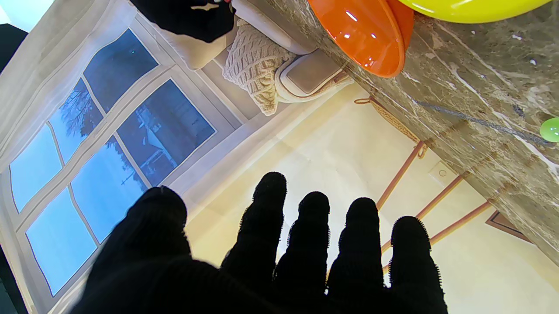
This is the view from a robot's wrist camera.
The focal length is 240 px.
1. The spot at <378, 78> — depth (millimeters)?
410 mm from the camera.
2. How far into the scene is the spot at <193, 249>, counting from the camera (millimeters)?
I'd estimate 510 mm.
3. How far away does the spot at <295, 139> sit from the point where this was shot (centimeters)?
52.6 cm or so.
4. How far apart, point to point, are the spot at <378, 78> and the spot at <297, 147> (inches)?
Best guess: 8.1 in.
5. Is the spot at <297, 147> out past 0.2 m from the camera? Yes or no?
Yes.
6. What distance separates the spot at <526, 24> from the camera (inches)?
It's 5.9 in away.
